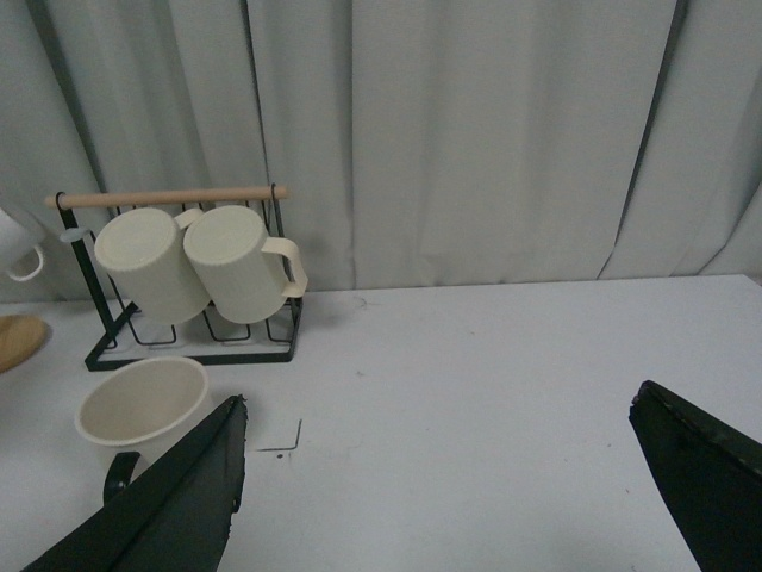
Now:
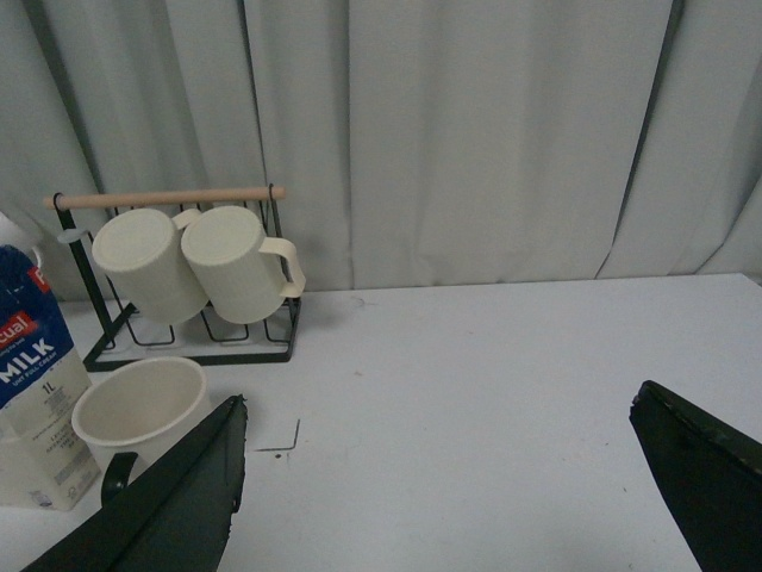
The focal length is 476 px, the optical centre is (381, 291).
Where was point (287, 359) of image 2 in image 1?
[289, 359]
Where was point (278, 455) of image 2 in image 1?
[279, 455]
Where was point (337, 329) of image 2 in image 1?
[339, 329]
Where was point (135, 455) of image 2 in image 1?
[137, 455]
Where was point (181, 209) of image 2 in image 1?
[183, 208]
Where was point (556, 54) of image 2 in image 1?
[559, 54]
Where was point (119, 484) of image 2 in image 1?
[121, 483]
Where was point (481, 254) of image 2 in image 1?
[483, 254]
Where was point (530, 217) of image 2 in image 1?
[532, 218]
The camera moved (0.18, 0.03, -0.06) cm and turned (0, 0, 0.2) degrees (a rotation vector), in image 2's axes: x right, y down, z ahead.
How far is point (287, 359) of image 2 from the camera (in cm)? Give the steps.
Match in image 1: (289, 359)
Lens distortion: small
Corrected for the turn = (289, 359) rotated by (0, 0, -0.2) degrees = (289, 359)
Parallax in x = 289 - 287 = 2 px, too small to triangulate
Estimated depth: about 52.5 cm
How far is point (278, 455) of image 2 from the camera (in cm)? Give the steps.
Match in image 1: (279, 455)
Lens distortion: small
Corrected for the turn = (279, 455) rotated by (0, 0, -0.2) degrees = (280, 455)
Parallax in x = 280 - 278 = 2 px, too small to triangulate
Estimated depth: about 41.5 cm
